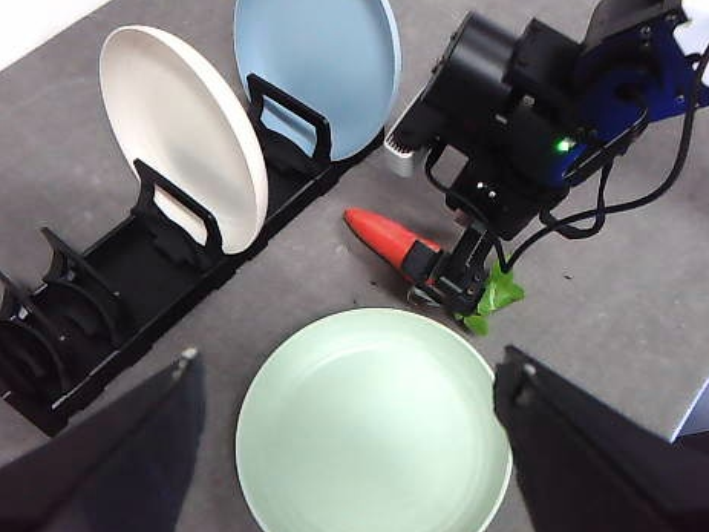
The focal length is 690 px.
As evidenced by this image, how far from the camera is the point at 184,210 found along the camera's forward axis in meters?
0.615

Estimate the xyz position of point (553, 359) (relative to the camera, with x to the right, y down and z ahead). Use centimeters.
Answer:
(15.9, 7.4, 56.0)

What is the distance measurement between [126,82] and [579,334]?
43.2 cm

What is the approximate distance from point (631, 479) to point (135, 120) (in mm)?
594

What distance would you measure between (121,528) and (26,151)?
0.733 metres

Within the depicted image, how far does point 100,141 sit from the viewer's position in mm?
737

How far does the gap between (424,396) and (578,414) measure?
447 mm

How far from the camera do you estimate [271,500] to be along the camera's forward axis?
0.504 m

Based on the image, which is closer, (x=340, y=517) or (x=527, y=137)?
(x=527, y=137)

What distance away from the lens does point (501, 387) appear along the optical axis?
0.438 ft

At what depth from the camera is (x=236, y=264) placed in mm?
624

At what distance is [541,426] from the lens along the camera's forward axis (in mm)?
111

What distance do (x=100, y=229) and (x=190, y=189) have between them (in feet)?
0.388

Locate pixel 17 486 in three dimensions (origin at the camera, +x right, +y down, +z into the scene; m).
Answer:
(-0.040, 0.026, 0.084)

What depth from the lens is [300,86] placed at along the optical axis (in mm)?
666

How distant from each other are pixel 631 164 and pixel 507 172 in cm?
27.6

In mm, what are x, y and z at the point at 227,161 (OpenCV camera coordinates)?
(-104, -86, 566)

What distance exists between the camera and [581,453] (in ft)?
0.322

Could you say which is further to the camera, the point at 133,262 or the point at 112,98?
the point at 133,262

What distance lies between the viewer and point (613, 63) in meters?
0.356

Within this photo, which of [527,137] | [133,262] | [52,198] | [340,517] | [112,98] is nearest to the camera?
[527,137]

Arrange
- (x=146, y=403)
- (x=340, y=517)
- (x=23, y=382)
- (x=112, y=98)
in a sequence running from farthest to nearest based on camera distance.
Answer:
(x=112, y=98)
(x=23, y=382)
(x=340, y=517)
(x=146, y=403)

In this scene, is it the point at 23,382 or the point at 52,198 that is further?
the point at 52,198
